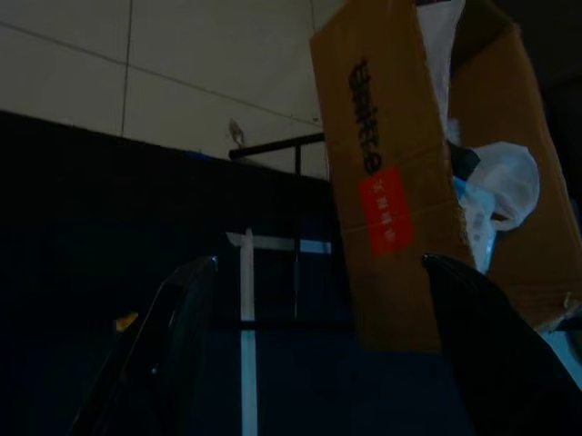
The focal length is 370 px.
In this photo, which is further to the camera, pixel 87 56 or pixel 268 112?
pixel 268 112

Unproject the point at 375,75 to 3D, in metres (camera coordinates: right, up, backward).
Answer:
(0.108, 0.179, -0.461)

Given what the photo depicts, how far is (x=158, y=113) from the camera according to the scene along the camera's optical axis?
2.797 ft

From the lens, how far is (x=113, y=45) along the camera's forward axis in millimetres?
828

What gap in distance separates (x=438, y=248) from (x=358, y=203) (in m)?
0.129

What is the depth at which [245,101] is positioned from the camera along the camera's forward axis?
0.990 meters

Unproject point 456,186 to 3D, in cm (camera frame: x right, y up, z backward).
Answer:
(23.7, 4.3, -51.7)

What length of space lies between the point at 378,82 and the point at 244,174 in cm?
53.3

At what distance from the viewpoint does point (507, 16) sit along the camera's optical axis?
58.5 centimetres

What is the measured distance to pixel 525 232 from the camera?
59.1cm

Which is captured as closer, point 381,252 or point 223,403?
point 381,252

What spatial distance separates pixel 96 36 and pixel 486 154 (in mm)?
842

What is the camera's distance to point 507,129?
23.98 inches

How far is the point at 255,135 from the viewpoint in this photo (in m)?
0.986

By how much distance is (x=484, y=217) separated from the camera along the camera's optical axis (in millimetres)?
522

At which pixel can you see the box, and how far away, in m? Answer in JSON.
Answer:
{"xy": [409, 182], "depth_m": 0.423}

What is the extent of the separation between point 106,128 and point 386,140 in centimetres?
62.1

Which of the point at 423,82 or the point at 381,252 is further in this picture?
the point at 381,252

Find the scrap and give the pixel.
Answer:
[125,321]
